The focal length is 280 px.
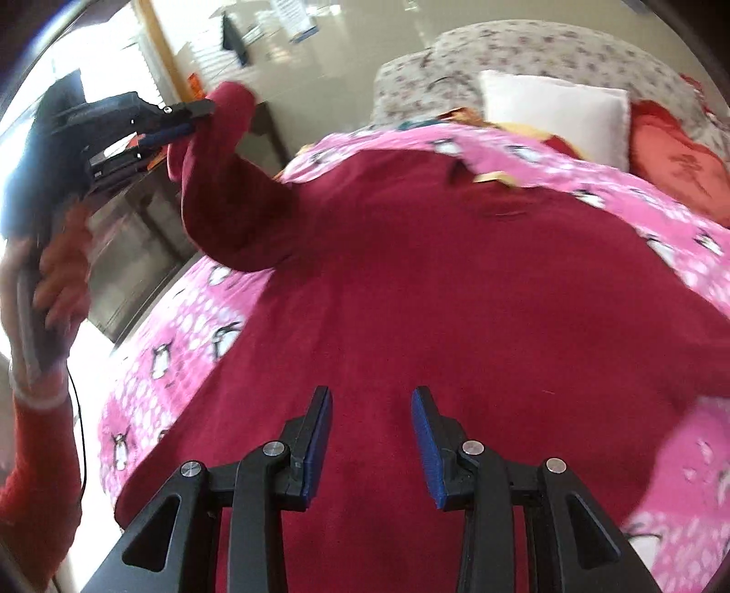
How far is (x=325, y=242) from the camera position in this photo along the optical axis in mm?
259

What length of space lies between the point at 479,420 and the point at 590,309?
107 millimetres

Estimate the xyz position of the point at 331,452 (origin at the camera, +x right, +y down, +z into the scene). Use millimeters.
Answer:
(-23, 84, 168)

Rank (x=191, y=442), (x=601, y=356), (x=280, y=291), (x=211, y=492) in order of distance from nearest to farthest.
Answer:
1. (x=211, y=492)
2. (x=601, y=356)
3. (x=191, y=442)
4. (x=280, y=291)

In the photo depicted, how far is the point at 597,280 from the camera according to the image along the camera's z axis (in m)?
0.151

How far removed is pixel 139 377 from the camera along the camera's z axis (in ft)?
0.868

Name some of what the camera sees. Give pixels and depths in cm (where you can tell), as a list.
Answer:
- pink penguin blanket (183,356): 27.0 cm
- white pillow (552,114): 40.3 cm
- dark red fleece garment (434,283): 20.0 cm
- red cushion (675,160)
- dark wooden table (151,219): 151.3 cm

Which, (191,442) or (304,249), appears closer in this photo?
(191,442)

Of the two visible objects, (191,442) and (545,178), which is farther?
(545,178)

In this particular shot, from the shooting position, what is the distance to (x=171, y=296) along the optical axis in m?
0.370

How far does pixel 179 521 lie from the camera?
4.4cm

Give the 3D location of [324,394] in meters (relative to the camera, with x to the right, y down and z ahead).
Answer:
(-0.017, 0.028, 0.108)

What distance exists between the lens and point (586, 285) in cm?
15.4

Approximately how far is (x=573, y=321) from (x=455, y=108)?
71.2 centimetres

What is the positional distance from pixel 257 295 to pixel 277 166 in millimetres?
1755

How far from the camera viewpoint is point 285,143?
58.45 inches

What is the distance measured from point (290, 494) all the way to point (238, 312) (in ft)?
0.836

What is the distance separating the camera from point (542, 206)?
0.203 meters
